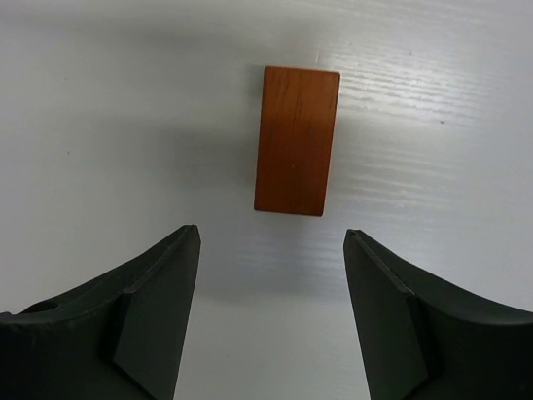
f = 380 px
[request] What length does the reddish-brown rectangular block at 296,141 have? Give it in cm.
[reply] 5.8cm or so.
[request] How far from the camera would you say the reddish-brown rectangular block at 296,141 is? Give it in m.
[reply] It's roughly 0.150m from the lens.
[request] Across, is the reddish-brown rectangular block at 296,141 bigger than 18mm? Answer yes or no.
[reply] yes
